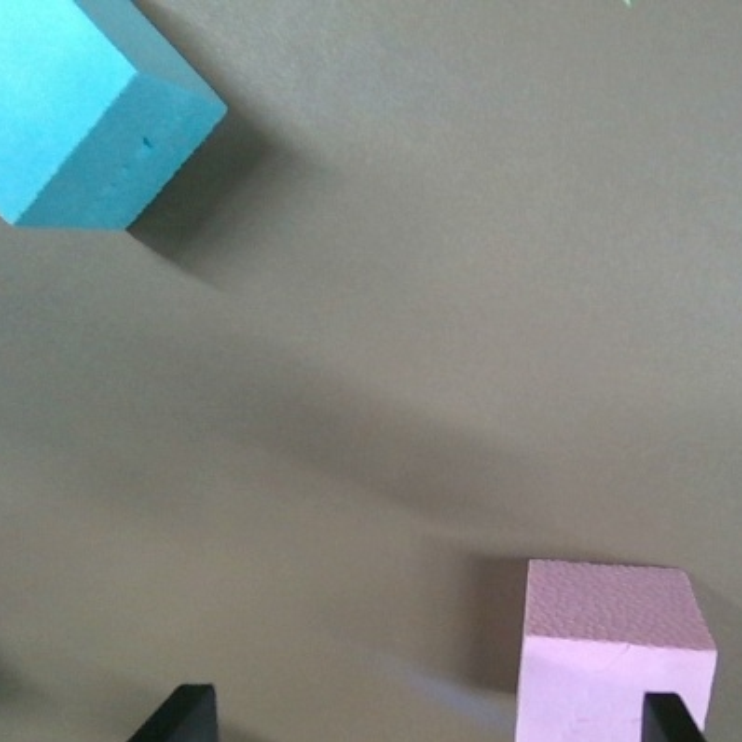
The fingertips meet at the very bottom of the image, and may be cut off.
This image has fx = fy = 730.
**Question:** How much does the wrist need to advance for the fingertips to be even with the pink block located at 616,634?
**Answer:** 6.2 centimetres

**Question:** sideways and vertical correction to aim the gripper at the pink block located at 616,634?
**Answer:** Right 5.4 centimetres, then up 0.1 centimetres

